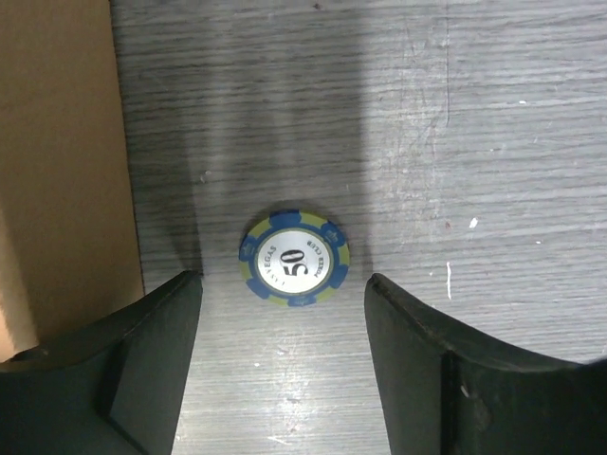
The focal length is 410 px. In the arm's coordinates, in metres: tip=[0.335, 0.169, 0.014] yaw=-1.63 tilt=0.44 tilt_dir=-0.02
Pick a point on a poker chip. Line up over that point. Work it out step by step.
Poker chip: pixel (294, 246)
Where the gripper would land: (279, 280)
Gap right in the image: about 0.005 m
Gap up in the image: about 0.013 m
Image right, in the arm's axes = (cos(yaw), sin(yaw)) = (cos(-1.63), sin(-1.63)) = (-0.059, -0.998)
Image up, in the arm's axes = (-sin(yaw), cos(yaw)) = (0.998, -0.059)
Move = gap right * image right + gap up * image up = 0.005 * (-0.059, -0.998) + 0.013 * (0.998, -0.059) = (0.013, -0.006) m
New position = tip + move = (0.335, 0.169) + (0.013, -0.006) = (0.348, 0.163) m
Distance to move = sqrt(0.013^2 + (-0.006)^2) = 0.014 m
Lined up already (within 0.02 m)? 0.014 < 0.02, so yes
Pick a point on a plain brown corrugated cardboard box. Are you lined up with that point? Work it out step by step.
Plain brown corrugated cardboard box: pixel (15, 258)
Where the gripper would land: (279, 280)
Gap right in the image: about -0.053 m
Gap up in the image: about 0.039 m
Image right, in the arm's axes = (cos(yaw), sin(yaw)) = (cos(-1.63), sin(-1.63)) = (-0.059, -0.998)
Image up, in the arm's axes = (-sin(yaw), cos(yaw)) = (0.998, -0.059)
Move = gap right * image right + gap up * image up = -0.053 * (-0.059, -0.998) + 0.039 * (0.998, -0.059) = (0.042, 0.051) m
New position = tip + move = (0.335, 0.169) + (0.042, 0.051) = (0.377, 0.220) m
Distance to move = sqrt(0.042^2 + 0.051^2) = 0.066 m
Lined up (within 0.02 m)? 0.066 >= 0.02, so no
